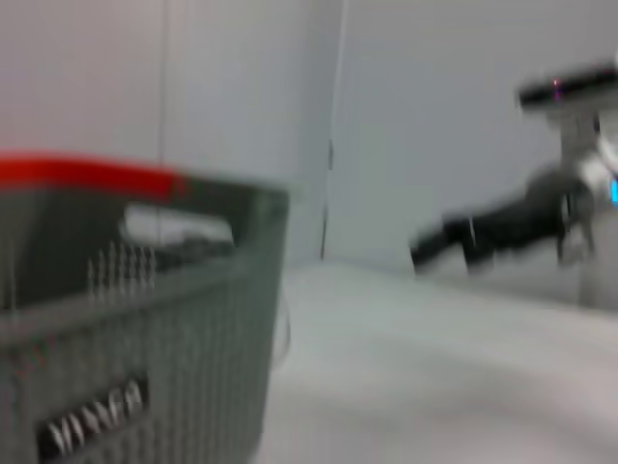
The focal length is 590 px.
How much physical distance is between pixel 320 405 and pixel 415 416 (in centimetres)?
8.3

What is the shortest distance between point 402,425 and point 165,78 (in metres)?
0.408

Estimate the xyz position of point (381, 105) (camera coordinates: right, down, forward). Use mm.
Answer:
(124, -205, 927)

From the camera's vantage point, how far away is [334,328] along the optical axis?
2.392 feet

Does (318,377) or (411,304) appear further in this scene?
(411,304)

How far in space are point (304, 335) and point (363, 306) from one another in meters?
0.158

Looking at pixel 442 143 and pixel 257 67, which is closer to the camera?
pixel 257 67

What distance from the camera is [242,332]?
334 millimetres

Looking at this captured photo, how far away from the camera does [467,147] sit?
0.881 metres

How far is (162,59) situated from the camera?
1.972 ft

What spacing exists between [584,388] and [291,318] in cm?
33.8

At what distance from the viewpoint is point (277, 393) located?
0.537m

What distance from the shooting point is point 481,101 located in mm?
865

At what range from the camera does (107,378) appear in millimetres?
245

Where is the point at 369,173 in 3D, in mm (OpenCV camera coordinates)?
(108, -101, 950)

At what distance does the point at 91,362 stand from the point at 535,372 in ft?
1.730

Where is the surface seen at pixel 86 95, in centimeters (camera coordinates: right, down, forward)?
(-19.3, -12.6, 53.0)

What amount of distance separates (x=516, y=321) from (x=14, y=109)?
0.657m

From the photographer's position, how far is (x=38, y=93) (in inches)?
19.23

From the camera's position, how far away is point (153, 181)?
46.6 cm

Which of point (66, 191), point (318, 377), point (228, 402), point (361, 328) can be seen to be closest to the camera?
point (228, 402)

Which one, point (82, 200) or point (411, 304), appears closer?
point (82, 200)

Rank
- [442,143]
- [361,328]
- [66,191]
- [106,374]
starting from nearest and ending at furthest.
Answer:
[106,374] → [66,191] → [361,328] → [442,143]
